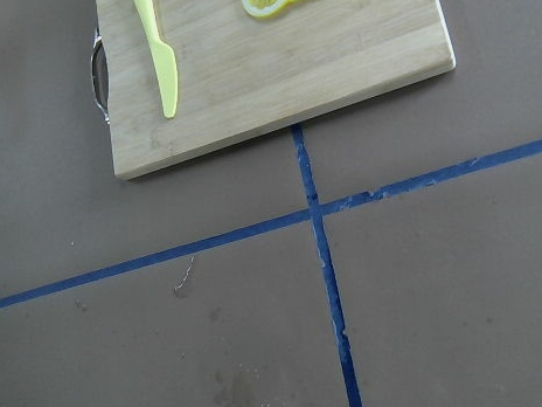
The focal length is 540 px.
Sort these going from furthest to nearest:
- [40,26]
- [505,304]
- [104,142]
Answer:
[40,26], [104,142], [505,304]

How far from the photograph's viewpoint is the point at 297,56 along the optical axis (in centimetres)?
48.3

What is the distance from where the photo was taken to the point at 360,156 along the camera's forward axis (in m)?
0.460

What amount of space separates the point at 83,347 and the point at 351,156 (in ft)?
1.054

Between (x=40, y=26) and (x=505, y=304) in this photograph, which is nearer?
(x=505, y=304)

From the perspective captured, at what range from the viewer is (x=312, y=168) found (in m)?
0.475

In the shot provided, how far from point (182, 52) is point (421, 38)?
0.746ft

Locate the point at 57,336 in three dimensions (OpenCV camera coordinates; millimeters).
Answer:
(-216, 135, 548)

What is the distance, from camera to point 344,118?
1.550ft

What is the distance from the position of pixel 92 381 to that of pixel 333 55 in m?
0.380

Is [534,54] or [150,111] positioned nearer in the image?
[534,54]

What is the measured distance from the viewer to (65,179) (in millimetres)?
584

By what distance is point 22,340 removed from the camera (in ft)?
1.857

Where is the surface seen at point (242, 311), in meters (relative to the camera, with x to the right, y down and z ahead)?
(-0.025, 0.096, 0.475)

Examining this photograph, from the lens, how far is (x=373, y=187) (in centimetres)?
45.1

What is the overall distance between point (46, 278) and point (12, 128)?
18.7 cm

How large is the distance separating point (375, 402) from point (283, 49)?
31.1cm

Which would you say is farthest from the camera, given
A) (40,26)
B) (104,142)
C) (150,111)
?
(40,26)

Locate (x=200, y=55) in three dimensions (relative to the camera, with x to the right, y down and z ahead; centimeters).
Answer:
(-6.8, -14.2, 52.4)

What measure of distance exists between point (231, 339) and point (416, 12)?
0.318 m

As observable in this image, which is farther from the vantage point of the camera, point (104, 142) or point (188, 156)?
point (104, 142)

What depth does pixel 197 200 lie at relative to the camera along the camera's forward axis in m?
0.514

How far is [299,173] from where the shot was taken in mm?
478
